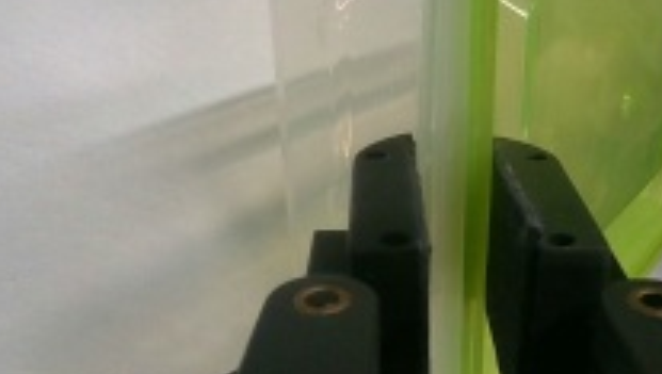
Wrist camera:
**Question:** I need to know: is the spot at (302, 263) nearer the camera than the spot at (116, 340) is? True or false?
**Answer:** false

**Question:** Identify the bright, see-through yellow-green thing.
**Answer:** It looks like a piece of translucent yellow-green plastic, though what it belongs to is unclear.

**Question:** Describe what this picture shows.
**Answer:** A close-up view shows black gripper fingers on either side of the upright edge of clear and yellow-green translucent plastic, with a pale surface behind on the left.

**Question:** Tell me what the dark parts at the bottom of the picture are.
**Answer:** They are the black fingers of a gripper.

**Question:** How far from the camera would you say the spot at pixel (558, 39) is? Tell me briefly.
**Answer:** 17.6cm, roughly.

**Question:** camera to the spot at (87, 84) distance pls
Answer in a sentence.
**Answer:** That's 15.2cm.

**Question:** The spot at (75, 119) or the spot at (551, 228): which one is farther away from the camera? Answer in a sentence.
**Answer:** The spot at (75, 119) is the more distant one.

